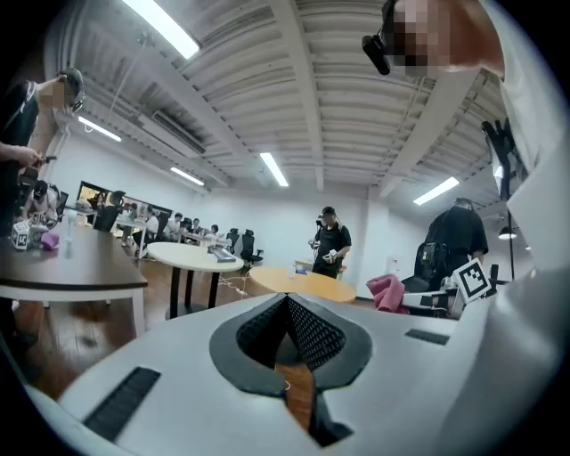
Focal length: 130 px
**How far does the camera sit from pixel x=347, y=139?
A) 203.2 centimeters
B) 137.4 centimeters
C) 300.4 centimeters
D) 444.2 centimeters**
A) 203.2 centimeters

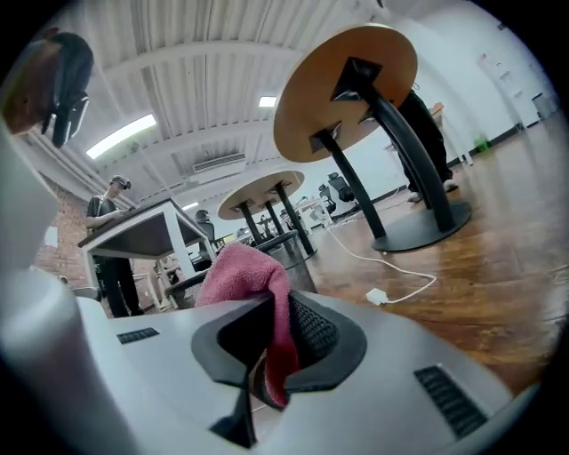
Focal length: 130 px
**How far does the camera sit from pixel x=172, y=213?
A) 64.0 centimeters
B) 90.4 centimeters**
A) 64.0 centimeters

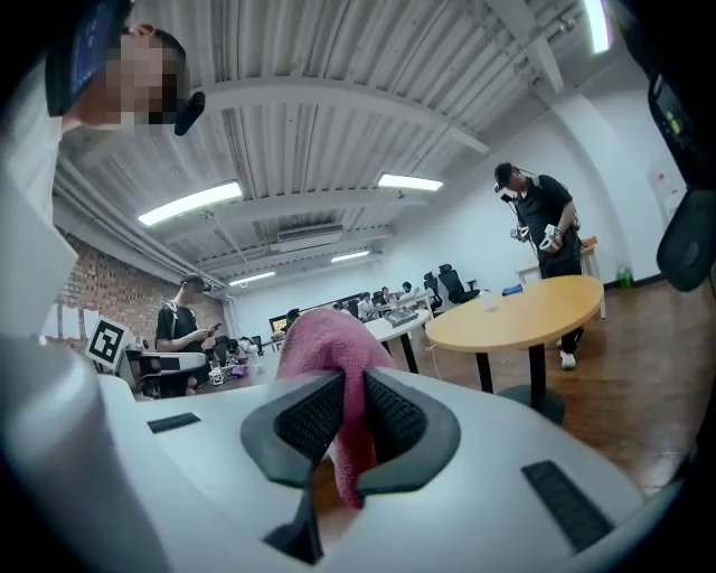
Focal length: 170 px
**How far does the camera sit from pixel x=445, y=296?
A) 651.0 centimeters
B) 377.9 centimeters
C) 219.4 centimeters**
B) 377.9 centimeters

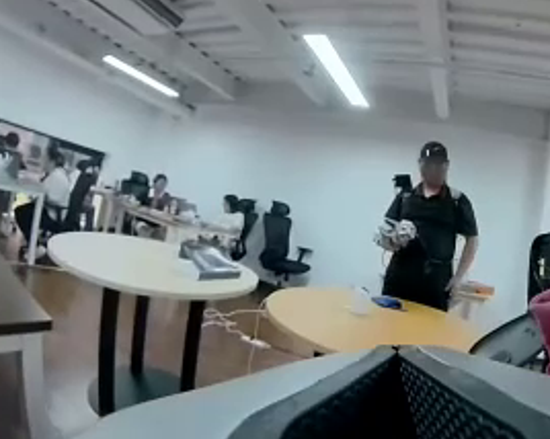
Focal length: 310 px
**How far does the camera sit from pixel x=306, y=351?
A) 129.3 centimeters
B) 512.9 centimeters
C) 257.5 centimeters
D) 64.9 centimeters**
C) 257.5 centimeters

